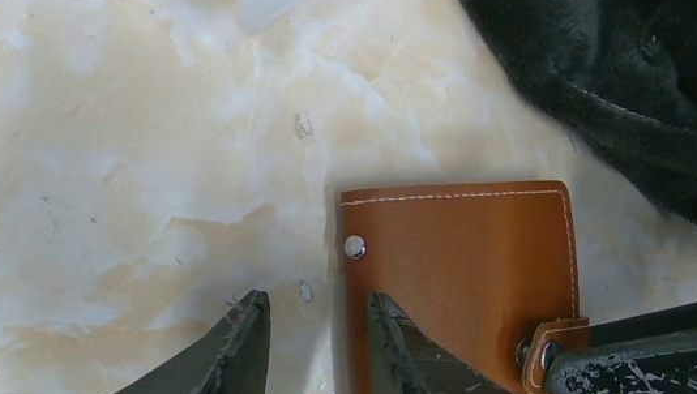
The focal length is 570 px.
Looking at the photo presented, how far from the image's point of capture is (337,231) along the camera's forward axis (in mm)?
162

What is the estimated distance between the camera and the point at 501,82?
0.197m

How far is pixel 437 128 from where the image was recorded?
0.183m

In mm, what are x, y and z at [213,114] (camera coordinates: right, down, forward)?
(-36, -22, 150)

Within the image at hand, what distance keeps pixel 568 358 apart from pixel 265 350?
3.60 inches

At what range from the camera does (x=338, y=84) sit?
168 millimetres

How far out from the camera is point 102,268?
13.4cm

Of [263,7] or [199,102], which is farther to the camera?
[199,102]

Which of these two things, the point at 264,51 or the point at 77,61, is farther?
the point at 264,51

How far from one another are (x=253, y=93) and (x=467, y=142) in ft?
0.241

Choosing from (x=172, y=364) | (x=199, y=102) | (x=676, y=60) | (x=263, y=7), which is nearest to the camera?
(x=172, y=364)

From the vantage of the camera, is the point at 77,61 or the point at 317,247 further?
the point at 317,247

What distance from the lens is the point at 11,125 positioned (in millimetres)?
128

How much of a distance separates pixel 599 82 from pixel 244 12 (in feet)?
0.393

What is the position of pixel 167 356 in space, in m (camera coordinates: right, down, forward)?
(-0.046, 0.041, 0.139)

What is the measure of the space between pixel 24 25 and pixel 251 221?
0.237 feet

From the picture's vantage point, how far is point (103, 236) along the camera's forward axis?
13.5 centimetres

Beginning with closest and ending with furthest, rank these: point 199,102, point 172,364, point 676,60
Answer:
1. point 172,364
2. point 199,102
3. point 676,60

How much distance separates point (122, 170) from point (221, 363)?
0.220ft

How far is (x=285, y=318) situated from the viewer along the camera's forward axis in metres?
0.155

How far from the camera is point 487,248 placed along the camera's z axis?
17.2cm

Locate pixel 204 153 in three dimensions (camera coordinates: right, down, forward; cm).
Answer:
(-3.8, -1.1, 14.8)
